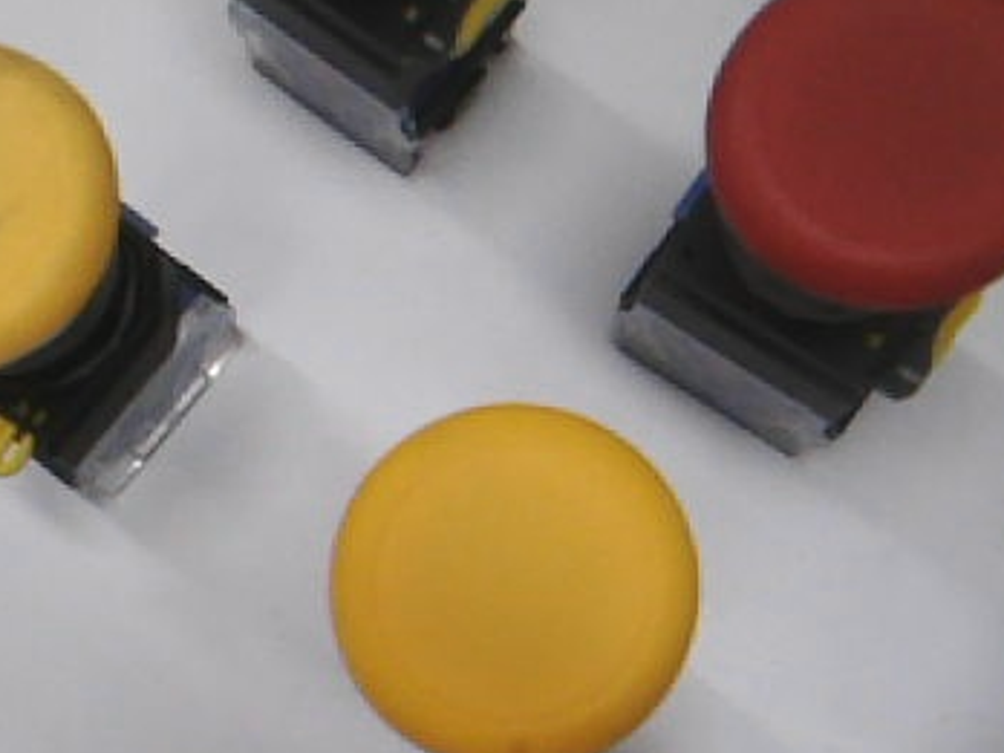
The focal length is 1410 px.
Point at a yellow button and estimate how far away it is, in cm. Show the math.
Position in the image: (517, 578)
Opposite edges: (333, 588), (696, 588)
Apparent size = 696 - 333 = 363 px
Physical size: about 3.7 cm
Depth = focal length * physical size / apparent size = 1410 * 3.7 / 363 = 14.4 cm
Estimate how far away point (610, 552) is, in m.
0.14
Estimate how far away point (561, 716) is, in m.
0.14
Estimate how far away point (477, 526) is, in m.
0.15
